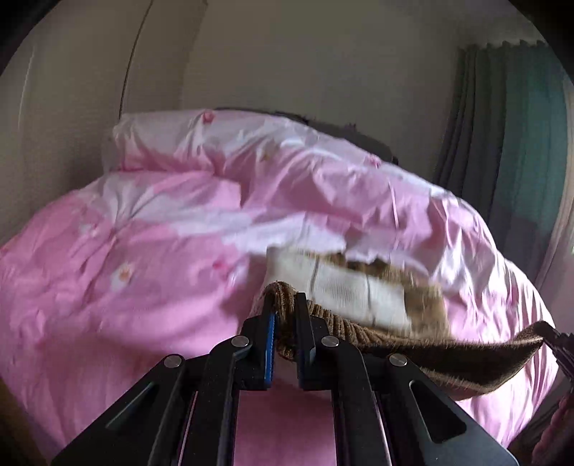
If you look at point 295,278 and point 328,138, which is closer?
point 295,278

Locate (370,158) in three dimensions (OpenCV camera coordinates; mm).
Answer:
(289, -280, 663)

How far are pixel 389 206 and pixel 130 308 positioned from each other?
57.5 centimetres

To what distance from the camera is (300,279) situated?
0.338m

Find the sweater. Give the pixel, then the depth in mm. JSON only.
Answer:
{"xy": [359, 290], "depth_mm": 345}

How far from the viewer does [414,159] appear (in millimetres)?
2114

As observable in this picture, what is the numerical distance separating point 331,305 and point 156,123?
73.4 cm

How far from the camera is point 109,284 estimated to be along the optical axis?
0.857 ft

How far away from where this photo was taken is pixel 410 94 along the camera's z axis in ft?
5.748

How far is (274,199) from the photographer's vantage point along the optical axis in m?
0.573

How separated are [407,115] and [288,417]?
8.879 feet

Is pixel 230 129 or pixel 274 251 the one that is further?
pixel 230 129

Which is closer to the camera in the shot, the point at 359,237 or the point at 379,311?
the point at 379,311

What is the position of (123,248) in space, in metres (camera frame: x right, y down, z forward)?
(-0.285, 0.010, 0.318)

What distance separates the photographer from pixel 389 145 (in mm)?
2069

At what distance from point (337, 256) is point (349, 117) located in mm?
2095

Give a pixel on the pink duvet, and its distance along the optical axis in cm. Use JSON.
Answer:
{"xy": [108, 287], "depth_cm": 25.5}

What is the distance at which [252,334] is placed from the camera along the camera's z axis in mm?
89

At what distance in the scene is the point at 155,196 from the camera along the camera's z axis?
46.9cm
